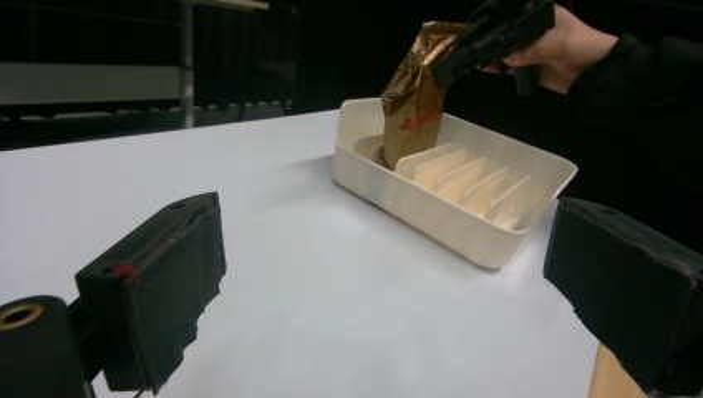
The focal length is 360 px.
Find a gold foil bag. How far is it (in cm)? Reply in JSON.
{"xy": [413, 95], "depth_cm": 35.7}
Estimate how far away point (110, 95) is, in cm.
154.5
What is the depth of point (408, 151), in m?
0.401
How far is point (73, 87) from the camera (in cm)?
145.4
